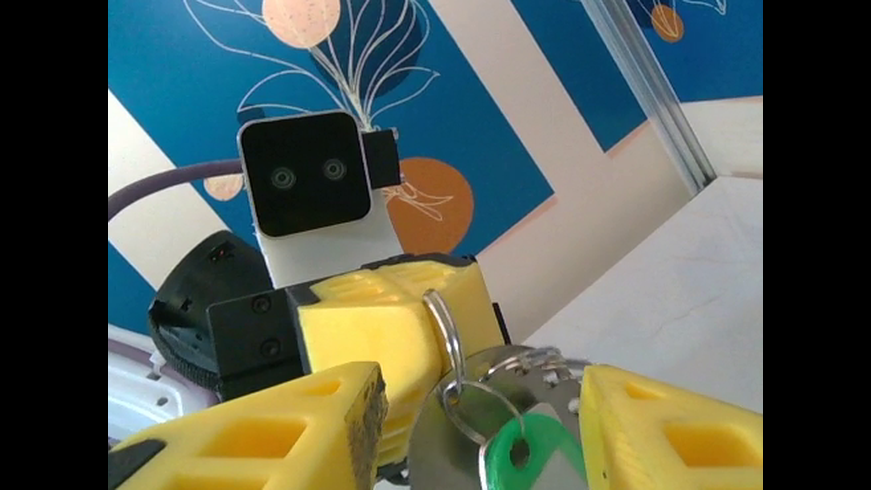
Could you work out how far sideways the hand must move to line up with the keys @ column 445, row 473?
left: 0.7 centimetres
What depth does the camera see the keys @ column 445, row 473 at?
9.7 centimetres
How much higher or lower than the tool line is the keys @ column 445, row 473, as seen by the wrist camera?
down: 1.7 centimetres
